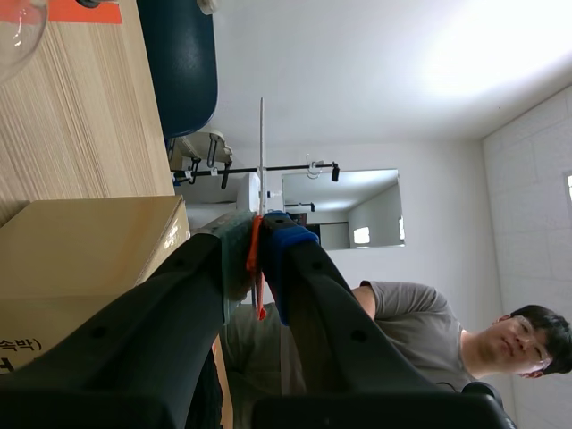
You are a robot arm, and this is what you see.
> Taking depth into account, what's the distance between the point at (491, 100) and the point at (364, 266)? Roughly is fine.
1.4 m
> Find the distance between the point at (469, 124) and the camera. Roughly is fine.
2.4 m
> How far apart, point to point, are the point at (13, 155) and the point at (459, 179)? Roughly is fine.
2.8 m
> Which is farther from the spot the photo was taken from, the point at (364, 266) or the point at (491, 100)?
The point at (364, 266)
> please estimate depth for the point at (459, 179)
Roughly is fine.
2.6 m
> need distance the point at (469, 124) to the point at (236, 158)
Roughly is fine.
1.7 m
> What depth does the camera see the point at (13, 155) at? Roughly is fine.
0.2 m
> Guess how far the point at (236, 158) is from the lens. Roughly is fine.
2.7 m
